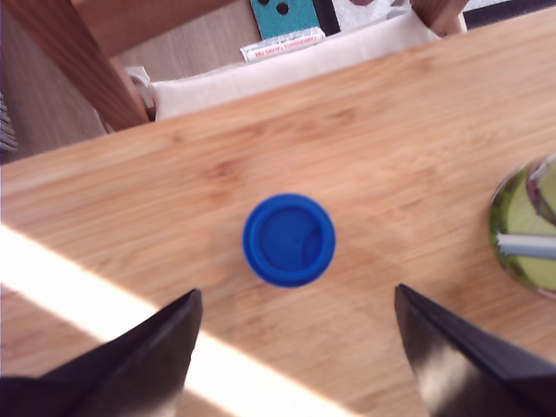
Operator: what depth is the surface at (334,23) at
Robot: 92.7 cm
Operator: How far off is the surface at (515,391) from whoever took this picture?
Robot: 7.1 cm
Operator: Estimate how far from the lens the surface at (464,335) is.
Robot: 9.3 cm
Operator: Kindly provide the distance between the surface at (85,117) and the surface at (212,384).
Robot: 81.6 cm
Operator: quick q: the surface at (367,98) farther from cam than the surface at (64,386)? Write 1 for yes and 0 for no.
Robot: 1
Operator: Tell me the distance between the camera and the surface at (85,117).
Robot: 84.9 cm
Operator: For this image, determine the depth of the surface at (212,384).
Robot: 18.6 cm
